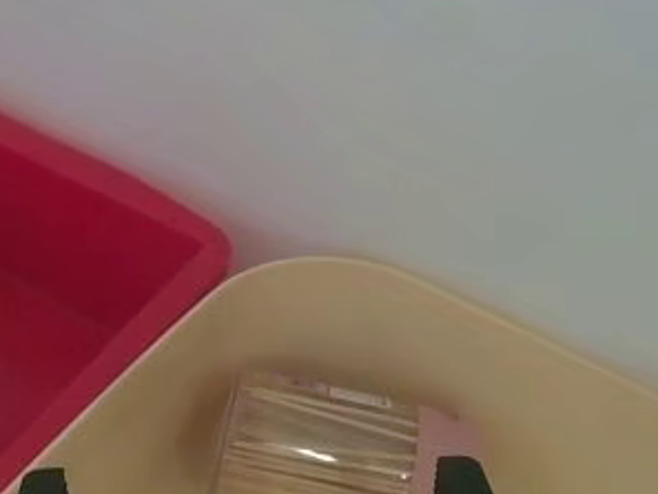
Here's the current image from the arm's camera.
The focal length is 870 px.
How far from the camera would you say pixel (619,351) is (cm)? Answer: It's roughly 27.4 centimeters from the lens.
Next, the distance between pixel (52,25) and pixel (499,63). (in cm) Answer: Approximately 15.8 centimeters.
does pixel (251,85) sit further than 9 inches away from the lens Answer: Yes
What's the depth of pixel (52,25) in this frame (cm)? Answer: Roughly 30.4 centimeters.
